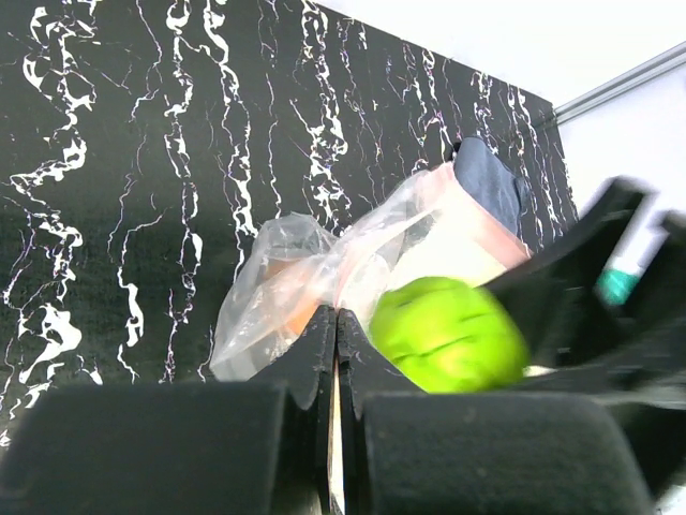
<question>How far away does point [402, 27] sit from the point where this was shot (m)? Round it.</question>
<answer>Approx. 0.62m.</answer>
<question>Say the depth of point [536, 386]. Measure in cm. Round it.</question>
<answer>Approx. 14cm.</answer>
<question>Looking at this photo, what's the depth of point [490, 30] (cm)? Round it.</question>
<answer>Approx. 65cm.</answer>
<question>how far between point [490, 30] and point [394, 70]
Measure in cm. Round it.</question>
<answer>Approx. 18cm.</answer>
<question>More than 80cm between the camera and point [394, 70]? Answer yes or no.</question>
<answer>No.</answer>
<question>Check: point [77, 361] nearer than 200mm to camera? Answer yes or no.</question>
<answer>No.</answer>
